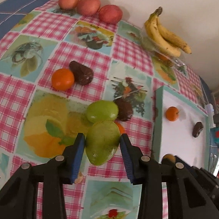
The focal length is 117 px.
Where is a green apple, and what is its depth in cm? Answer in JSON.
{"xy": [102, 111], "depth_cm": 17.4}
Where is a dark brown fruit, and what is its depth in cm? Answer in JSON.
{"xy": [124, 109], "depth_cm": 19.3}
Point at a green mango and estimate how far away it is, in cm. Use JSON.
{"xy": [102, 141], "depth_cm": 10.9}
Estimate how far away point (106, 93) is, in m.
0.23
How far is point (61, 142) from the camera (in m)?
0.17
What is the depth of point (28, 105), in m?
0.17
